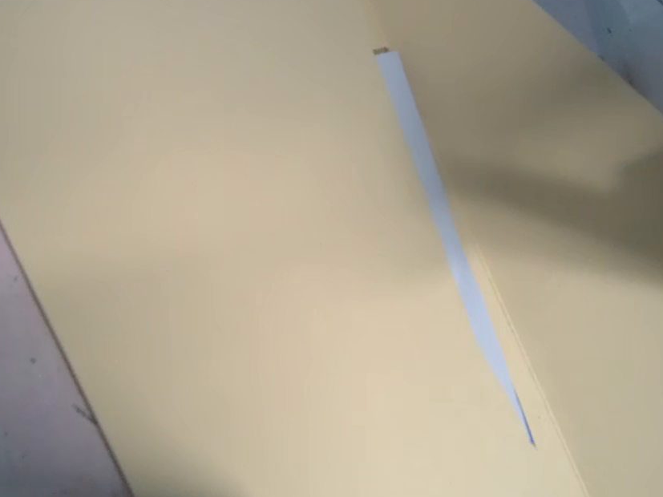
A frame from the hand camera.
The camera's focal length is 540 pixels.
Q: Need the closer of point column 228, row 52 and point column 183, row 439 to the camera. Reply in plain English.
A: Point column 228, row 52 and point column 183, row 439 differ in depth, and the closer of them is point column 183, row 439.
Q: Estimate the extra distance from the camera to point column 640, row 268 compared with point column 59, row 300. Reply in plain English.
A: Subtracting the depth of point column 59, row 300 from that of point column 640, row 268 gives 54 mm.
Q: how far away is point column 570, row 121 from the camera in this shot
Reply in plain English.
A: Along the camera's viewing axis, point column 570, row 121 is 144 mm out.
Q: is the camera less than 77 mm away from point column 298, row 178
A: No
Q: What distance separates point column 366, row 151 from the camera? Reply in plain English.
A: The distance between the lens and point column 366, row 151 is 142 mm.
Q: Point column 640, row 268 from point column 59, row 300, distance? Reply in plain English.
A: The actual distance between point column 640, row 268 and point column 59, row 300 is close to 133 mm.
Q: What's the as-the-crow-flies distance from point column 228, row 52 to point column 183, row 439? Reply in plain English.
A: A string stretched from point column 228, row 52 to point column 183, row 439 would measure 81 mm.
